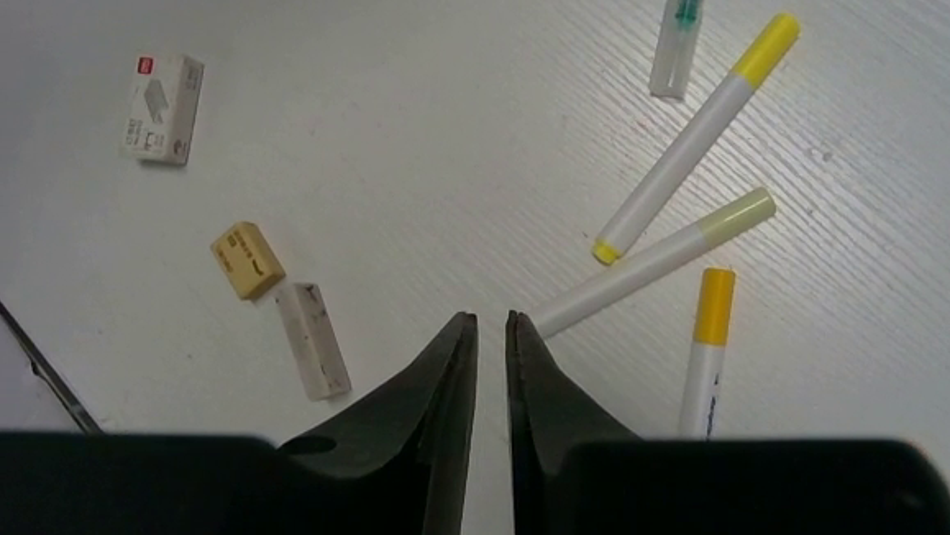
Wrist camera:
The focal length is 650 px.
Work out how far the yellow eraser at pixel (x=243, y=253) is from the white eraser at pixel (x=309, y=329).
53 mm
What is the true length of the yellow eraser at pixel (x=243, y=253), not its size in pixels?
35 mm
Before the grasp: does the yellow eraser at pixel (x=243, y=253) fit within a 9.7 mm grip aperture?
no
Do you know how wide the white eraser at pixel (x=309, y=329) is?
21 mm
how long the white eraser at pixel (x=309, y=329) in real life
54 mm
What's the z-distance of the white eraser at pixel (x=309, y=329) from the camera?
291 mm
